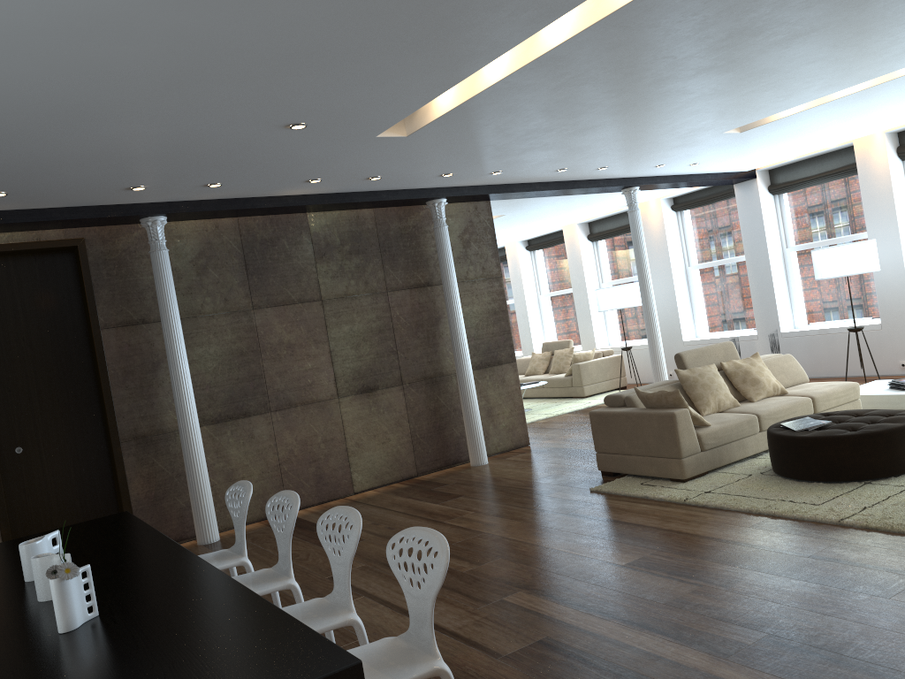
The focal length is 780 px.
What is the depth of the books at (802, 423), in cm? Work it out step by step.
Endpoints: (781, 425), (830, 421)
Real span ~ 36.8 cm
Span in pixels = sqrt((830 - 781)**2 + (425 - 421)**2) = 49 px
Depth = focal length * real span / span in pixels = 780 * 36.8 / 49 = 585.8 cm
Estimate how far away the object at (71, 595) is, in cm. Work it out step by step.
Endpoints: (58, 578), (67, 632)
Real span ~ 18.9 cm
Span in pixels = sqrt((67 - 58)**2 + (632 - 578)**2) = 55 px
Depth = focal length * real span / span in pixels = 780 * 18.9 / 55 = 268.0 cm
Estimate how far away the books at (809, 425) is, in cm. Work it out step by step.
Endpoints: (781, 426), (831, 421)
Real span ~ 37.9 cm
Span in pixels = sqrt((831 - 781)**2 + (426 - 421)**2) = 50 px
Depth = focal length * real span / span in pixels = 780 * 37.9 / 50 = 591.2 cm
